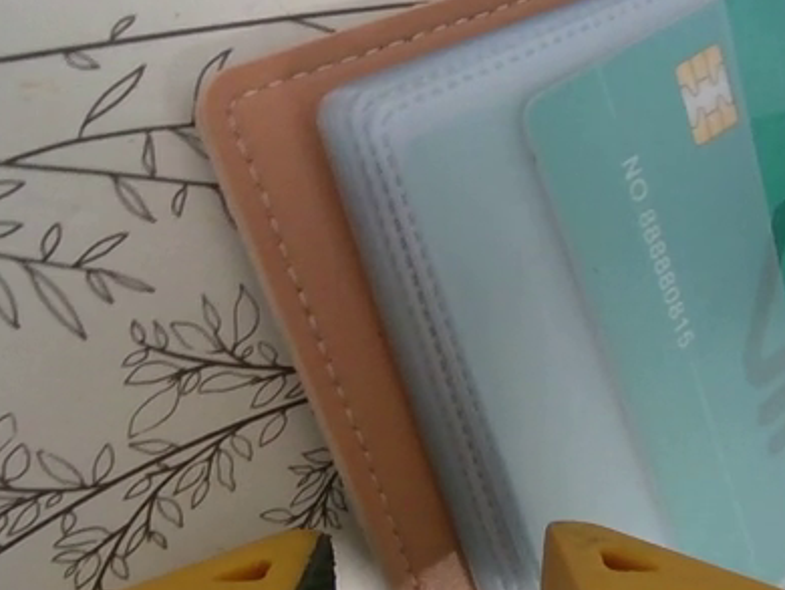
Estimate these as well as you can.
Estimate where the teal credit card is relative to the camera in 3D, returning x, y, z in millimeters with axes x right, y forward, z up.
(36, 101, 13)
